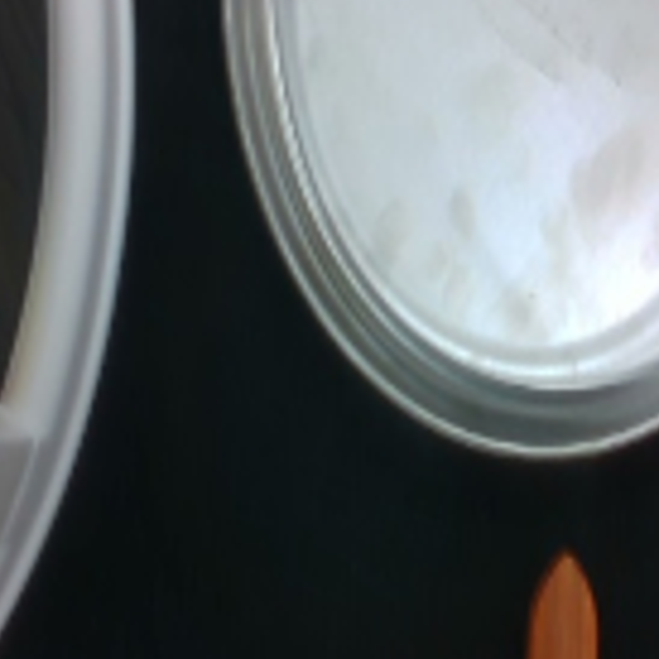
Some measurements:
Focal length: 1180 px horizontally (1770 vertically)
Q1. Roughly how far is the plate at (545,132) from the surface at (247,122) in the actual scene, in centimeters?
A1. 7.9cm

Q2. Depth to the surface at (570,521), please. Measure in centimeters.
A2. 31.2cm

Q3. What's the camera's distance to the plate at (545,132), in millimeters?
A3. 316mm

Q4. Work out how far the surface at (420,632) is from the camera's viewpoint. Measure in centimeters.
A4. 31.2cm

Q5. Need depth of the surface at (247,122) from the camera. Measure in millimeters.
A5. 310mm

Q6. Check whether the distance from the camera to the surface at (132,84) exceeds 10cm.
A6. yes

